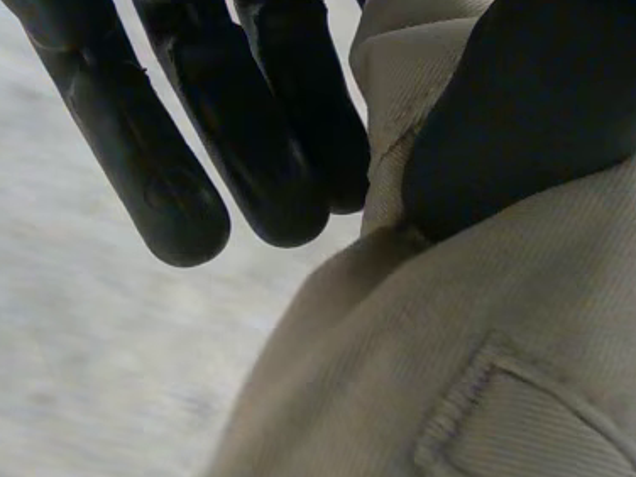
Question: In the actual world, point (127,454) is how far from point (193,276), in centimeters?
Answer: Approx. 17.4 cm.

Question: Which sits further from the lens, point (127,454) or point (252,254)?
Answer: Point (252,254).

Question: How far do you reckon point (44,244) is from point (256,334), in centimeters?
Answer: Approx. 21.6 cm.

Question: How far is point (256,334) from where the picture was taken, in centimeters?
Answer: Approx. 68.3 cm.

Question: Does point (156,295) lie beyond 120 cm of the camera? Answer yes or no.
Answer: No.

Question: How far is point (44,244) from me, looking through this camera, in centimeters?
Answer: Approx. 60.2 cm.

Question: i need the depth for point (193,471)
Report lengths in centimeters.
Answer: Approx. 62.3 cm.

